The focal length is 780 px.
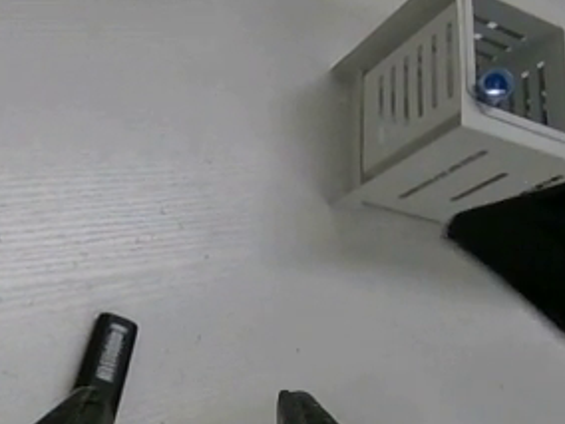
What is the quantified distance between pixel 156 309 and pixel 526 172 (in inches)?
9.36

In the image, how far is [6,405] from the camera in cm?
39.0

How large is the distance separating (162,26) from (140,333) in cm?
20.2

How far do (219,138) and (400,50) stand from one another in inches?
5.03

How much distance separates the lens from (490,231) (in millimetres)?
321

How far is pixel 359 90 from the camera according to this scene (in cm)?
56.4

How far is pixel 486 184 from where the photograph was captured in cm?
50.5

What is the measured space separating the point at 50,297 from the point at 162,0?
0.215 m

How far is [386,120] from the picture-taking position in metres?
0.517

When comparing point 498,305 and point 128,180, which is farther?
point 498,305

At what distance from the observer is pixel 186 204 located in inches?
19.04

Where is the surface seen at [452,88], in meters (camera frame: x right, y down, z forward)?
(0.094, -0.067, 0.458)

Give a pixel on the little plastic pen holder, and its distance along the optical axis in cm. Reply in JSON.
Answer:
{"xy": [456, 110], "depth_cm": 44.9}

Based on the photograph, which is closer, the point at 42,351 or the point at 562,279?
the point at 562,279

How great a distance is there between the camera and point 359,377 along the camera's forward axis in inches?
19.99

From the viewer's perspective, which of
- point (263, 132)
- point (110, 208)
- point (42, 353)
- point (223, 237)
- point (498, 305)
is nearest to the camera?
point (42, 353)

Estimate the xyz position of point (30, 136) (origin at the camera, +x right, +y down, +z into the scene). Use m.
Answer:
(-0.145, -0.043, 0.447)

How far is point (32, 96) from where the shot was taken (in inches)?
17.90
